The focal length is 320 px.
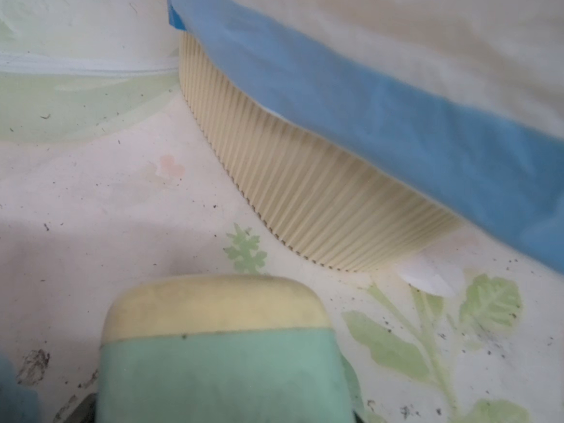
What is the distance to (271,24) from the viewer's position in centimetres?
10.3

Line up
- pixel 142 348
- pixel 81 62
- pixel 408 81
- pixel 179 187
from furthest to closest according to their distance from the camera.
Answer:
pixel 81 62
pixel 179 187
pixel 408 81
pixel 142 348

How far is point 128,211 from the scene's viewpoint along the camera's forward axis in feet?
0.519

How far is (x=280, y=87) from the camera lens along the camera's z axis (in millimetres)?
112

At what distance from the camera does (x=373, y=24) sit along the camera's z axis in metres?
0.082

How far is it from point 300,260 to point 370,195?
63 millimetres

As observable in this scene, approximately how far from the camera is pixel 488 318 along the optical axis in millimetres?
207

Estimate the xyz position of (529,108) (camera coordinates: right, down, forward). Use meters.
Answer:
(0.045, -0.018, 0.074)

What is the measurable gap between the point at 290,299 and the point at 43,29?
25.2cm

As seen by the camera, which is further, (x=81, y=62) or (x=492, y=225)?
(x=81, y=62)

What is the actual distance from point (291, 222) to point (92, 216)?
0.329ft

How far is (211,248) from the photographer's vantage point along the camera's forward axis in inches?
6.46

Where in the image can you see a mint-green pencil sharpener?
(223, 389)

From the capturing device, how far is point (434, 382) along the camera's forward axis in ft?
0.567

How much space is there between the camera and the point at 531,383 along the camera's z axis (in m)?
0.195

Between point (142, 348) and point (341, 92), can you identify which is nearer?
point (142, 348)

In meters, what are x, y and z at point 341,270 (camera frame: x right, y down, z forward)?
(0.030, 0.030, 0.186)

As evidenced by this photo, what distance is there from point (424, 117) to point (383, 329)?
12.1cm
